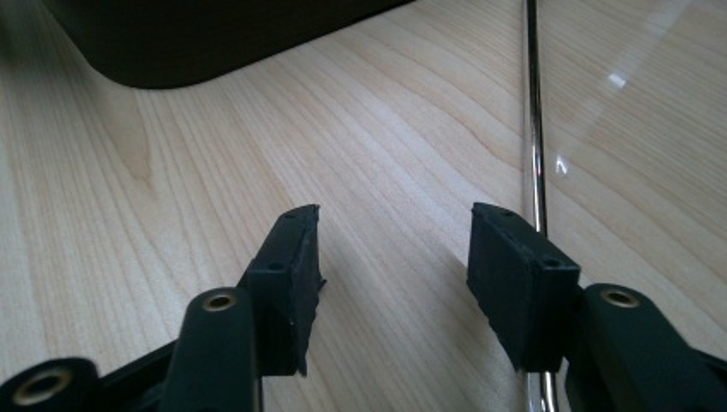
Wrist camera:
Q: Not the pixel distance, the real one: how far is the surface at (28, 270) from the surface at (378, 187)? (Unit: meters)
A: 0.110 meters
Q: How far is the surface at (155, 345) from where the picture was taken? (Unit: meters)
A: 0.100 meters
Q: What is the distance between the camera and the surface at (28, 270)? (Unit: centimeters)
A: 11.2 centimeters
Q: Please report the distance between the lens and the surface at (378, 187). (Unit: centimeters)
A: 12.6 centimeters
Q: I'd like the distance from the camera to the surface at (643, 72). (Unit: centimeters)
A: 15.4 centimeters
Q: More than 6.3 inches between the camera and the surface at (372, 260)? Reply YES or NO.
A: NO
